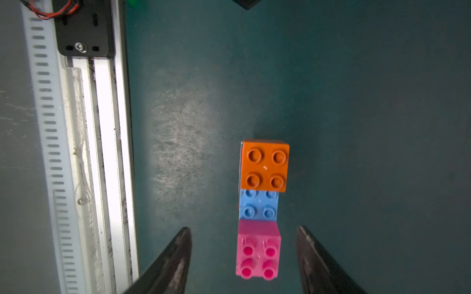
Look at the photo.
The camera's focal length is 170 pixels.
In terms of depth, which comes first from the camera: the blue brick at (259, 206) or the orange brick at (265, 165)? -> The orange brick.
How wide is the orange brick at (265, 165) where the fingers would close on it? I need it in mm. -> 32 millimeters.
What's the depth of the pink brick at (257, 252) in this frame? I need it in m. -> 0.122 meters.
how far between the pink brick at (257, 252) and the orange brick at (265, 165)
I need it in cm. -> 6.2 centimeters.
